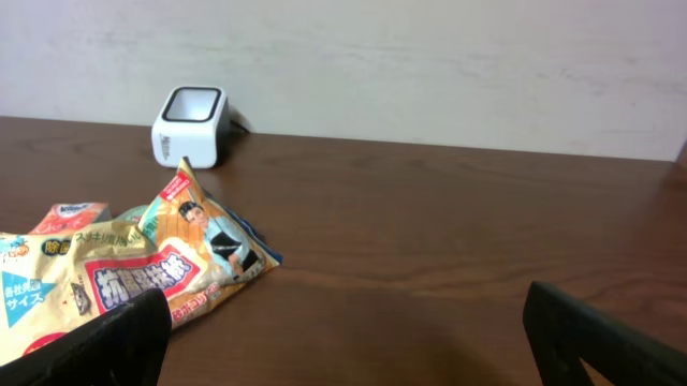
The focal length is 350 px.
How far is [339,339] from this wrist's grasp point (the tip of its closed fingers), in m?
0.190

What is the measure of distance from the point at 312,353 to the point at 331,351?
14 mm

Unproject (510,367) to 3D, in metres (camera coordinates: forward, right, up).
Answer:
(0.252, 0.124, -0.128)

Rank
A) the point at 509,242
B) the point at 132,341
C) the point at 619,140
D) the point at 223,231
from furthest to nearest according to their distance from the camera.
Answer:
the point at 619,140 > the point at 509,242 > the point at 223,231 > the point at 132,341

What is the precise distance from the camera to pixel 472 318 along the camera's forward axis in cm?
28.8

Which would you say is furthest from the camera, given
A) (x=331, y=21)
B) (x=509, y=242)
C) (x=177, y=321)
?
(x=331, y=21)

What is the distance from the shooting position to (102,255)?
25.3 cm

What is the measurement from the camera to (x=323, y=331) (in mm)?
273

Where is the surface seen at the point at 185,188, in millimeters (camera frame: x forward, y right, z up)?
(290, -130, 3)

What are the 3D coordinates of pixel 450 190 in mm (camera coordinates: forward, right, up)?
(468, 148, 2)

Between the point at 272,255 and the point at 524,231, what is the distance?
0.928 ft

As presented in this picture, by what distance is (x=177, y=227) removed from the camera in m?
0.282

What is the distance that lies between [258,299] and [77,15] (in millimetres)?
549

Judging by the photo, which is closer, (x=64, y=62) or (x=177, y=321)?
(x=177, y=321)

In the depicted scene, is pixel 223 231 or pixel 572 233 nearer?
pixel 223 231

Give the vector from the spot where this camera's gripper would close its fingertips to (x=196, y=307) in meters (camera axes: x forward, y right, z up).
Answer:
(0.169, -0.109, -0.053)

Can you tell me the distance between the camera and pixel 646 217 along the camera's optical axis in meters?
0.431

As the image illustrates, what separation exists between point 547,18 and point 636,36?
13.0cm

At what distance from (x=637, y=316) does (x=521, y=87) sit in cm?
36.3

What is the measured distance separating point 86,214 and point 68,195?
0.113 meters

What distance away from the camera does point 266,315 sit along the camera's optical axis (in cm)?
28.4

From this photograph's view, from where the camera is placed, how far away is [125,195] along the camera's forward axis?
1.394ft

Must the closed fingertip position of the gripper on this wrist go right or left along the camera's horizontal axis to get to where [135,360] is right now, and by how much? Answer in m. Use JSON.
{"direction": "left", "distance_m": 0.046}

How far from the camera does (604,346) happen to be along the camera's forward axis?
0.221ft

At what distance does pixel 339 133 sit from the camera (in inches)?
23.53

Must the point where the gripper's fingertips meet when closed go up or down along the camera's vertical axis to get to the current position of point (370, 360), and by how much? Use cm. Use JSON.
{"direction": "down", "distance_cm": 8.9}

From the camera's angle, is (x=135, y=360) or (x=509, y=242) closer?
(x=135, y=360)
